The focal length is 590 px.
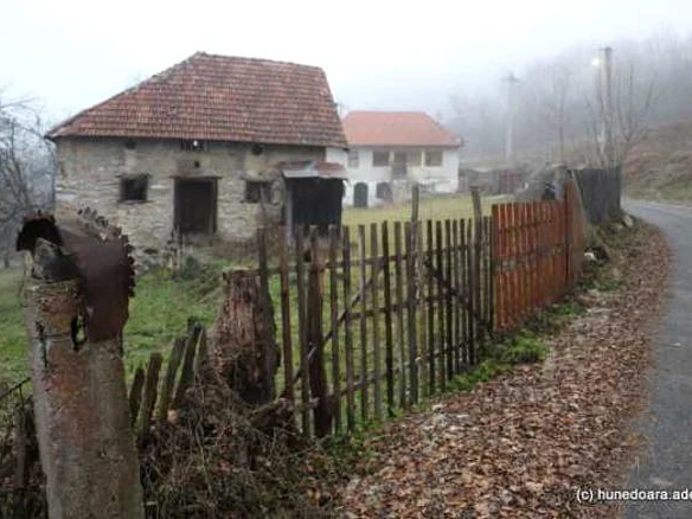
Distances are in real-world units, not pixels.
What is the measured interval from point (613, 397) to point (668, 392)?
0.67 metres

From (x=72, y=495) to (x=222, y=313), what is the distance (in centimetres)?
190

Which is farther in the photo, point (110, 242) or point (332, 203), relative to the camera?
point (332, 203)

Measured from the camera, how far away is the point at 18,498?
2948 millimetres

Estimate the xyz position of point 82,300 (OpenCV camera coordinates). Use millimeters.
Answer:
(-1055, 164, 2357)

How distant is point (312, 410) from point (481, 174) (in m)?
37.9

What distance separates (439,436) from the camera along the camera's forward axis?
4850mm

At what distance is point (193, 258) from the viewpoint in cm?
1839

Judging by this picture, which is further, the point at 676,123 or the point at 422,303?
the point at 676,123

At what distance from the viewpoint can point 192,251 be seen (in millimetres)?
18765

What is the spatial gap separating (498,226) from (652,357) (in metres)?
2.37

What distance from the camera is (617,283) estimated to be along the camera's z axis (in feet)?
35.3

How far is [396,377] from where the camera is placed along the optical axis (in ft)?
19.0

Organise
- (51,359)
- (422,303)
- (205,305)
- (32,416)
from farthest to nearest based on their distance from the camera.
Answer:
(205,305)
(422,303)
(32,416)
(51,359)

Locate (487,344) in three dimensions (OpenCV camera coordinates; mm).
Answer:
(1700, 1016, 7003)

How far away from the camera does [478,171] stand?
141ft

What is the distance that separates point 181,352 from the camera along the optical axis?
11.7ft

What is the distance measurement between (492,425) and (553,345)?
2.83m

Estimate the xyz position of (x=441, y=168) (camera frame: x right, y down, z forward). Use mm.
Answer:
(6656, -6323, 40734)

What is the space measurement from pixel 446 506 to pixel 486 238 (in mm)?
3782

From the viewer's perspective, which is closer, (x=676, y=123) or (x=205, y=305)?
(x=205, y=305)

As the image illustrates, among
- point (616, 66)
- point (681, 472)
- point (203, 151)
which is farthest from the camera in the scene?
point (616, 66)

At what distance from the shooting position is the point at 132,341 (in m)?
10.4
